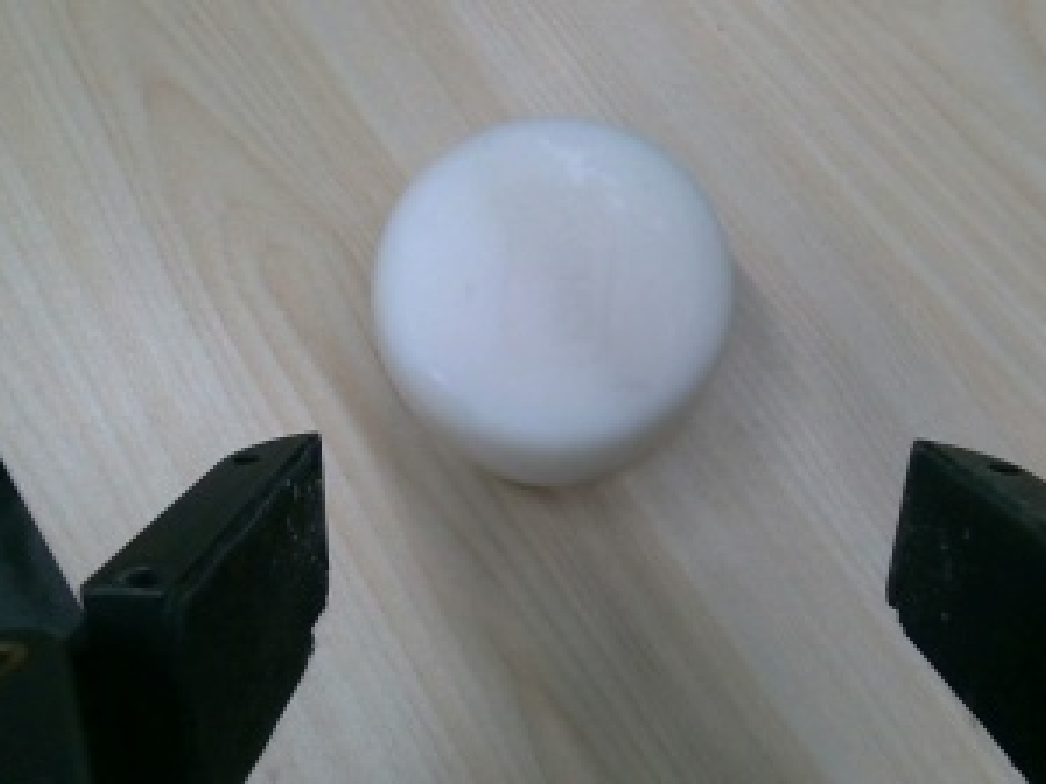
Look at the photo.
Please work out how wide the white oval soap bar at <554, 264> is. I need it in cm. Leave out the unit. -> 6.3
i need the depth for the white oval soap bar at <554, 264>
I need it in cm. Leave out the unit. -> 13.0
